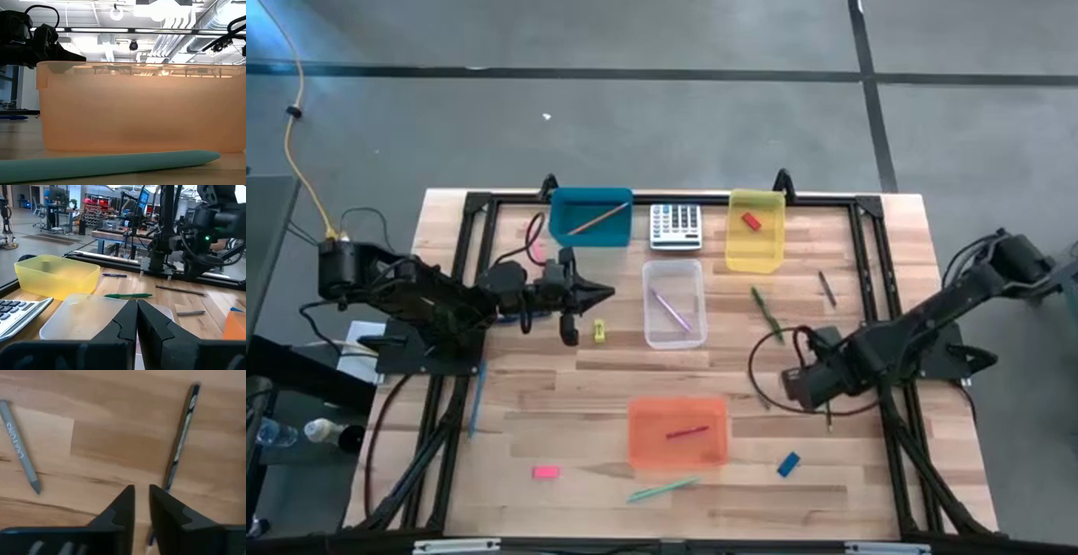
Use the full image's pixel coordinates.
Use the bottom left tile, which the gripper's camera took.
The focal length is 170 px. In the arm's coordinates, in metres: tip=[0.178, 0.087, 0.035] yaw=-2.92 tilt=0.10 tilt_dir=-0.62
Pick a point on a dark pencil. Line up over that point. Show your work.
Dark pencil: at (181, 437)
Going straight down, the gripper lands at: (142, 466)
Error right in the picture ≈ 0.034 m
Error up in the picture ≈ 0.028 m
Picture right, in the arm's axes = (cos(yaw), sin(yaw)) = (cos(-2.92), sin(-2.92)) = (-0.976, -0.220)
Picture up, in the arm's axes = (-sin(yaw), cos(yaw)) = (0.220, -0.976)
Move = error right × picture right + error up × picture up = 0.034 × (-0.976, -0.220) + 0.028 × (0.220, -0.976) = (-0.027, -0.035) m
New position = tip + move = (0.178, 0.087) + (-0.027, -0.035) = (0.151, 0.052) m
Distance to move = √((-0.027)² + (-0.035)²) = 0.044 m
Lined up already (within 0.02 m)? 0.044 ≥ 0.02, so no
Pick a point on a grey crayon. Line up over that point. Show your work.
Grey crayon: at (18, 444)
Going straight down, the gripper lands at: (142, 466)
Error right in the picture ≈ -0.118 m
Error up in the picture ≈ 0.021 m
Picture right, in the arm's axes = (cos(yaw), sin(yaw)) = (cos(-2.92), sin(-2.92)) = (-0.976, -0.220)
Picture up, in the arm's axes = (-sin(yaw), cos(yaw)) = (0.220, -0.976)
Move = error right × picture right + error up × picture up = -0.118 × (-0.976, -0.220) + 0.021 × (0.220, -0.976) = (0.120, 0.005) m
New position = tip + move = (0.178, 0.087) + (0.120, 0.005) = (0.298, 0.092) m
Distance to move = √(0.120² + 0.005²) = 0.120 m
Lined up already (within 0.02 m)? 0.120 ≥ 0.02, so no
